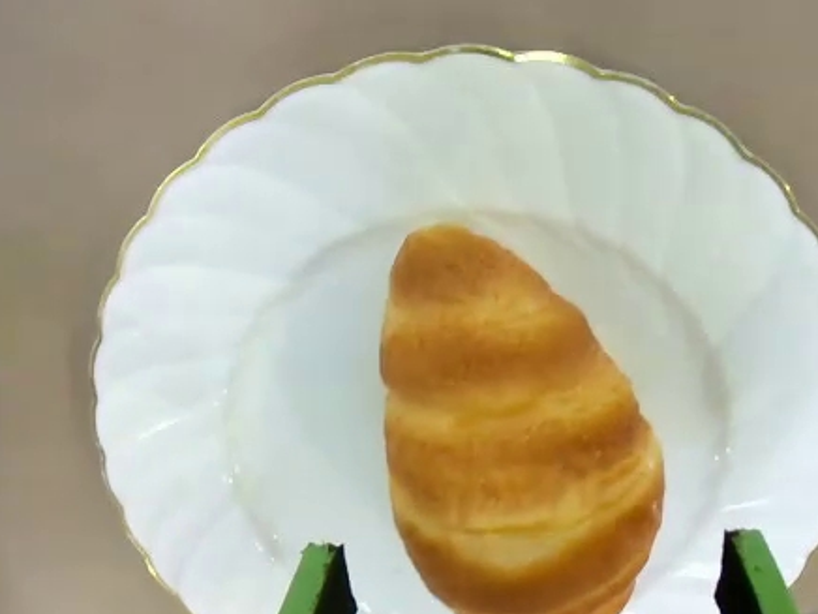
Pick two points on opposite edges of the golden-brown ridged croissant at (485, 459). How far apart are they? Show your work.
Physical span ≈ 6.4 cm
Endpoints: (392, 505), (632, 389)
Span in the image = √((632 − 392)² + (505 − 389)²) = 267 px
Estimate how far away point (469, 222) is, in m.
0.156
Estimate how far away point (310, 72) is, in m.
0.150
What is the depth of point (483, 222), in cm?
15.6
